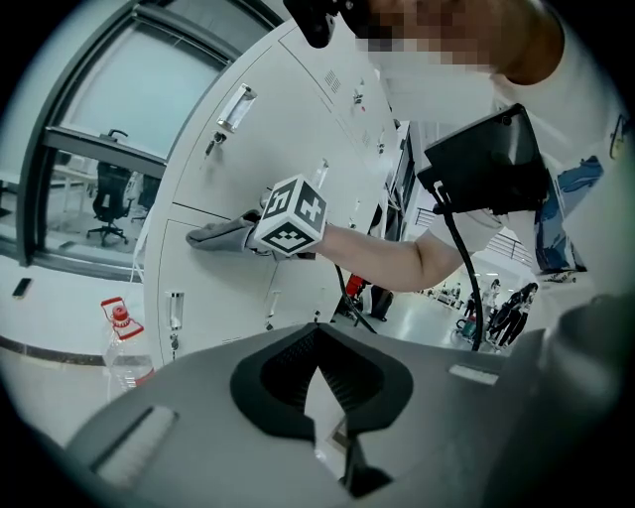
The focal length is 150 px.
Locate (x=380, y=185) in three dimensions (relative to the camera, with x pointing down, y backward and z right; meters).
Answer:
(-0.393, -0.775, 0.352)

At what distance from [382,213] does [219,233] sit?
1.330 meters

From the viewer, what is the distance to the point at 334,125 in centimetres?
38.6

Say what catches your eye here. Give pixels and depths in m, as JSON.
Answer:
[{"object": "cloth", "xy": [219, 235], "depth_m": 0.229}]

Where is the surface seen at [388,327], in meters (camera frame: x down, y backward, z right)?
(0.986, -1.772, 0.928)

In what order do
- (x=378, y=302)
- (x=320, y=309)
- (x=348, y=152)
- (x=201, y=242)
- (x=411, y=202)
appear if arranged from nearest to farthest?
(x=201, y=242), (x=348, y=152), (x=320, y=309), (x=378, y=302), (x=411, y=202)

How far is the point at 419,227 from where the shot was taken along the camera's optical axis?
16.044 ft

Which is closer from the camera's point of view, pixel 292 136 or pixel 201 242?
pixel 201 242

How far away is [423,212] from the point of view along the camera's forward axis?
4752 mm

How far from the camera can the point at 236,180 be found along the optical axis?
0.854ft

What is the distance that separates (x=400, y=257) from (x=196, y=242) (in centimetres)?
38.0

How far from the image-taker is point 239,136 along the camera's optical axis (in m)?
0.227

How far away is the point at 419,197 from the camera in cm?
473.2

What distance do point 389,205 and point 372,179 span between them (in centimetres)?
89.5

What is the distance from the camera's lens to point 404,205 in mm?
4208

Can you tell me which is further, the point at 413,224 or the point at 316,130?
the point at 413,224

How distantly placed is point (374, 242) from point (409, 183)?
5.115 m

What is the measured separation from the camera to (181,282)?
23.8 cm
